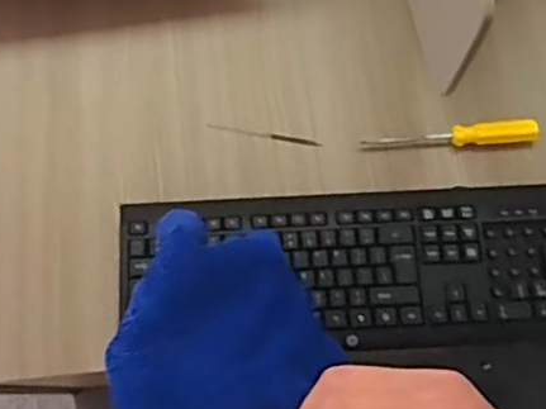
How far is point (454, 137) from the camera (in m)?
0.771
